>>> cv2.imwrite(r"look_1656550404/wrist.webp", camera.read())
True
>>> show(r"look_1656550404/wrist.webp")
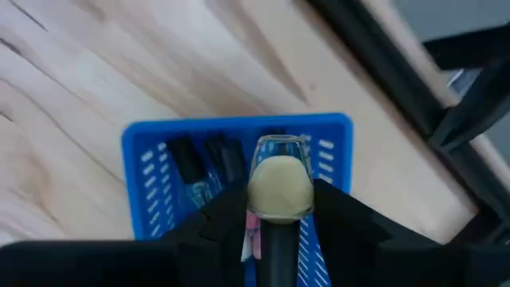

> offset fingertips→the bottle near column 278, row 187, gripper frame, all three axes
Left: 0.2 centimeters, up: 0.8 centimeters, back: 1.3 centimeters
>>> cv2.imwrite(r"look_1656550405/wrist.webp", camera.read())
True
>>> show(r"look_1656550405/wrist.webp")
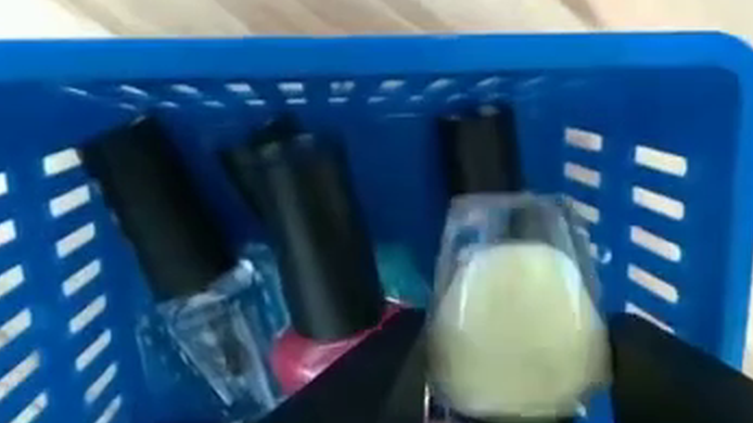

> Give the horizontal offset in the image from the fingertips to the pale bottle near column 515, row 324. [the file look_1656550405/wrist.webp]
Left: 0.2 centimeters
